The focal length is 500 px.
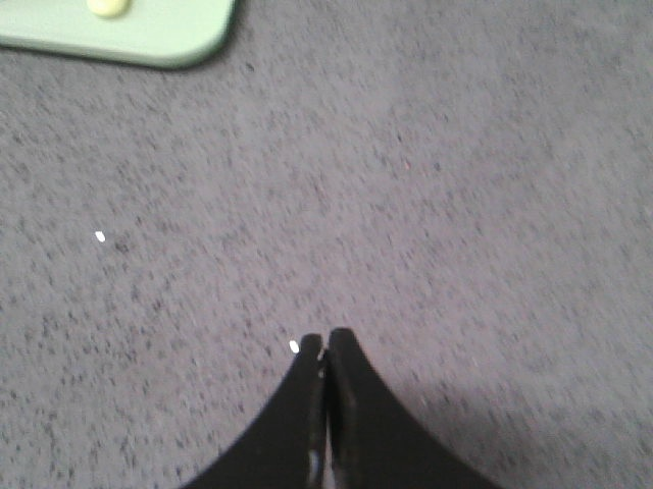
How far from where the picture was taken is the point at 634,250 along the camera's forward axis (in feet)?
0.839

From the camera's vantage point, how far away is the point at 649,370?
224mm

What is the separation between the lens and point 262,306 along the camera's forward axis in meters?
0.226

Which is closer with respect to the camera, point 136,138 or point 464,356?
point 464,356

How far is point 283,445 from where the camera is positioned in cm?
7.1

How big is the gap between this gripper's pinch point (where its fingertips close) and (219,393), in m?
0.106

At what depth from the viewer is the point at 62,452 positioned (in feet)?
0.628

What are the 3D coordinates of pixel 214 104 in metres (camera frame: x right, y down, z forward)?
(-0.061, -0.073, 0.285)

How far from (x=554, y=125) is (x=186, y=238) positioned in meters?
0.218

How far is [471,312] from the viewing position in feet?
0.762

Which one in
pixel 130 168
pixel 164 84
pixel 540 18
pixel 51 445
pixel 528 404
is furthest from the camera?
pixel 540 18

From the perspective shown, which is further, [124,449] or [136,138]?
[136,138]

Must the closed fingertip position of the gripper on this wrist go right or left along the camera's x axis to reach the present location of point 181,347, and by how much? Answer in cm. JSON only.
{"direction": "left", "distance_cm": 6.4}

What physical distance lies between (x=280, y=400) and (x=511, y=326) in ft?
0.571

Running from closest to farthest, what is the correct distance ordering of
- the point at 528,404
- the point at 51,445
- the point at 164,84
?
the point at 51,445, the point at 528,404, the point at 164,84

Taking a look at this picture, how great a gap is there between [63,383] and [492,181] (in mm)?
225

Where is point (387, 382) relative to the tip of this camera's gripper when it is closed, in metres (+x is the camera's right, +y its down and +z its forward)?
(0.024, 0.032, 0.097)

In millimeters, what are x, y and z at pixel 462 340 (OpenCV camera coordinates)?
(62, 48, 225)

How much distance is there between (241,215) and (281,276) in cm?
3.9

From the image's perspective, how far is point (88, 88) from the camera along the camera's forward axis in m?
0.284

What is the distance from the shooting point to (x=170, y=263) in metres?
0.234

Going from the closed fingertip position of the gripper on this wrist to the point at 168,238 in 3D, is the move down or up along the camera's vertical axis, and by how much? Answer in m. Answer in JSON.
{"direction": "up", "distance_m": 0.029}

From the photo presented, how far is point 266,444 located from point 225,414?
5.58 inches

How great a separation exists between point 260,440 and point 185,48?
0.872 feet

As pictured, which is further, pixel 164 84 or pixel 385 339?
pixel 164 84

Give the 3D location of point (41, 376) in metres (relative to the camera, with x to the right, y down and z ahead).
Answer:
(-0.114, 0.058, 0.205)

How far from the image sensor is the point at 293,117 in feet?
0.932
